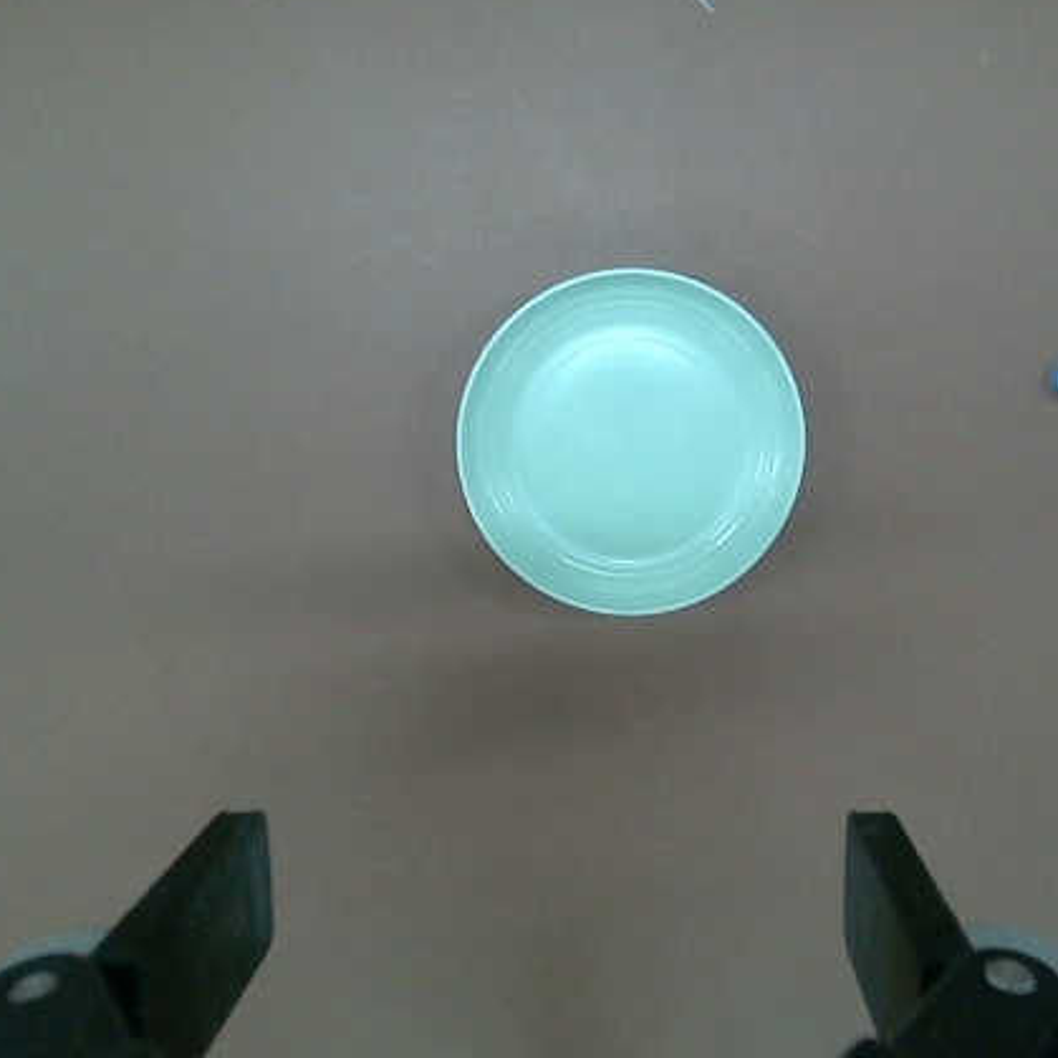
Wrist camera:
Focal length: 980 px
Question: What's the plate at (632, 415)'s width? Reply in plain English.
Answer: Around 196 millimetres across.

